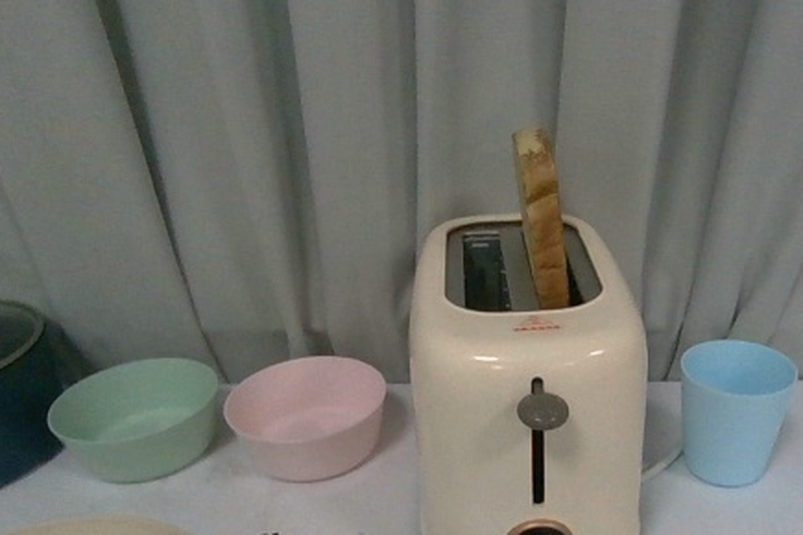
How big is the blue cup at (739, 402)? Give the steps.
True span ~ 10.2 cm
Edges: (739, 342), (739, 486)
Apparent span = 486 - 342 = 144 px
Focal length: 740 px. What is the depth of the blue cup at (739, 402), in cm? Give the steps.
Distance from the camera = focal length * true span / apparent span = 740 * 10.2 / 144 = 52.4 cm
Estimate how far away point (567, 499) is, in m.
0.395
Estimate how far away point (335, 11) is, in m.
0.462
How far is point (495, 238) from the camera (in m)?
0.513
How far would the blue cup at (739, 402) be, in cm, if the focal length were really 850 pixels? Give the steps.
Distance from the camera = focal length * true span / apparent span = 850 * 10.2 / 144 = 60.2 cm
